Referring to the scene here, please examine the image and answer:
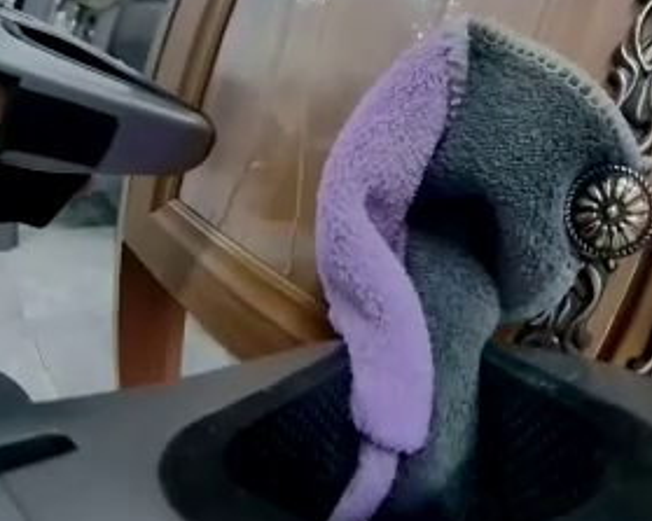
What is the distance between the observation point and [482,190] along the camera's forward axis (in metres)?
0.081

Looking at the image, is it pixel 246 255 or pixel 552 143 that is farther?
pixel 246 255

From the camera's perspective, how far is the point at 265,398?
0.250 feet

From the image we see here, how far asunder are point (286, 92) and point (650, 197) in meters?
0.149

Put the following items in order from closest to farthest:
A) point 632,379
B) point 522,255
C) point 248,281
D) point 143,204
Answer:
1. point 632,379
2. point 522,255
3. point 248,281
4. point 143,204

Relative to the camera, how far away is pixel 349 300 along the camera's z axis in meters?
0.086

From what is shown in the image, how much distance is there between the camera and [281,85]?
0.153 m

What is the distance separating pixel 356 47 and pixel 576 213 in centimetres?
10.6

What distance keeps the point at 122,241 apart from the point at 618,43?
305mm

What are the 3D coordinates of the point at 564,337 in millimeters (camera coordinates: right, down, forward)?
(70, 28, 94)

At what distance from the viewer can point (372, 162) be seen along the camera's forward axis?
0.261ft

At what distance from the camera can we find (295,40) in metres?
0.145

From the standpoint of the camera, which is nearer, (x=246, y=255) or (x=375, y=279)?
(x=375, y=279)

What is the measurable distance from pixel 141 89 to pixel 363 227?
0.104 m

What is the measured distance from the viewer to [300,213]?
15.7cm

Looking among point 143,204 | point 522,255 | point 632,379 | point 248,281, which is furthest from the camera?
point 143,204

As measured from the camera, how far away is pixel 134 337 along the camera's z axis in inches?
12.07

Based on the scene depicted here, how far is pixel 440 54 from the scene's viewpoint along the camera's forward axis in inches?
2.65

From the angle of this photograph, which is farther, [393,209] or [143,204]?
[143,204]

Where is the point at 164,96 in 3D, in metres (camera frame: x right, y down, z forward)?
(-0.068, -0.061, 0.132)

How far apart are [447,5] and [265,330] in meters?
0.159

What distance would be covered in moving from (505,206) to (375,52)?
84 millimetres

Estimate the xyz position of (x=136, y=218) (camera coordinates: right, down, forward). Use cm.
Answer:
(-12.9, -2.3, 23.9)
